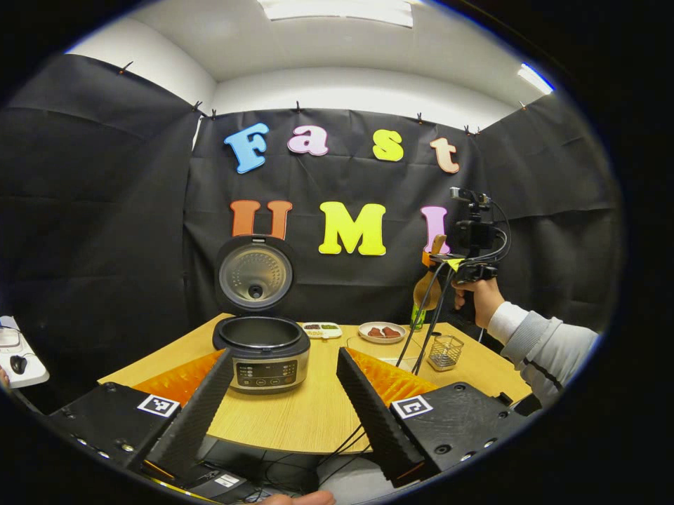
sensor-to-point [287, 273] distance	57.8 centimetres
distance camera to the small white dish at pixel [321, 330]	87.7 centimetres
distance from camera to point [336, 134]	115.1 centimetres
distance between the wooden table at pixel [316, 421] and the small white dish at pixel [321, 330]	55.0 centimetres
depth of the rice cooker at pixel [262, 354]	38.5 centimetres
